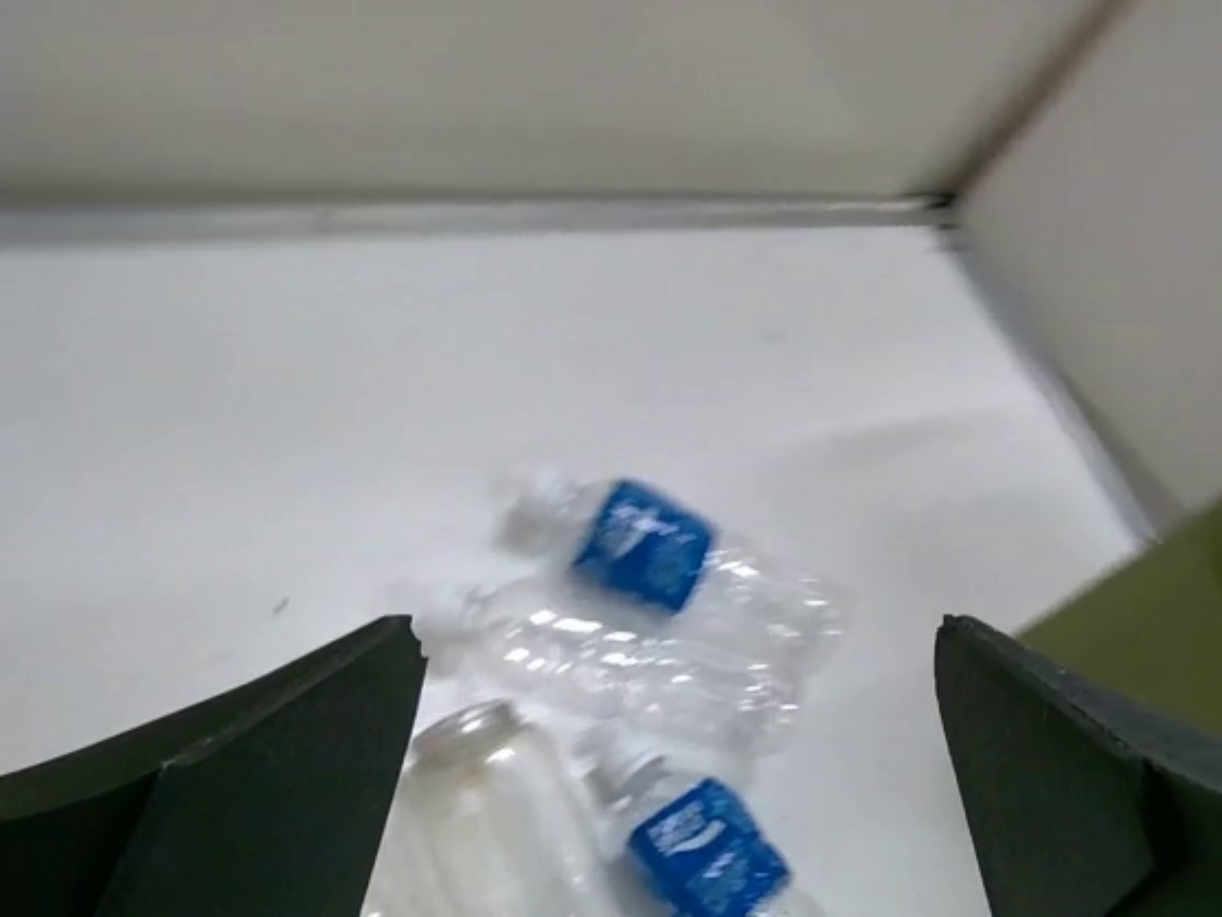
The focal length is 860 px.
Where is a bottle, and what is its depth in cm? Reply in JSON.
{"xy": [621, 536], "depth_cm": 48.6}
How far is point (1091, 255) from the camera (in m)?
0.83
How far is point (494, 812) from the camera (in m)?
0.44
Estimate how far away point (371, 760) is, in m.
0.13
